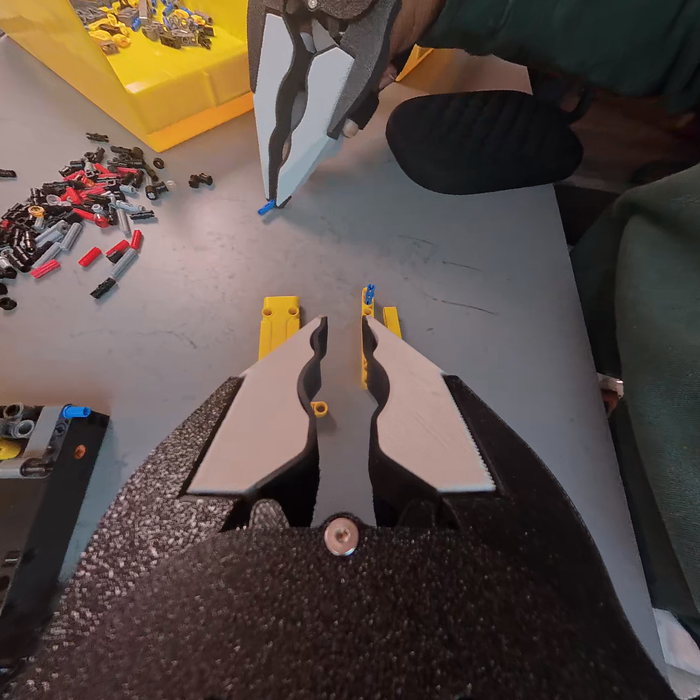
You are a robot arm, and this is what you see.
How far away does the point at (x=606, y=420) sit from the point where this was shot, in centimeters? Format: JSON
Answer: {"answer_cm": 18.4}
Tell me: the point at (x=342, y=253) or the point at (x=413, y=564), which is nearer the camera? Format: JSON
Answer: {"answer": "point at (x=413, y=564)"}
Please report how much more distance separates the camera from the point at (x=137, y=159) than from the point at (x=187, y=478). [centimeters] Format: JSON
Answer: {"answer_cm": 17.7}
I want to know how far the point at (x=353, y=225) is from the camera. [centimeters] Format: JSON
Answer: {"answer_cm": 23.8}
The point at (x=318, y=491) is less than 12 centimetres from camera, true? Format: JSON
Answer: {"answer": false}
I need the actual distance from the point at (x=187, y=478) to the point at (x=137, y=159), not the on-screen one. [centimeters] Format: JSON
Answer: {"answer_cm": 29.2}
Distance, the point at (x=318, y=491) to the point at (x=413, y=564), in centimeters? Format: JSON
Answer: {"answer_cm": 11.7}
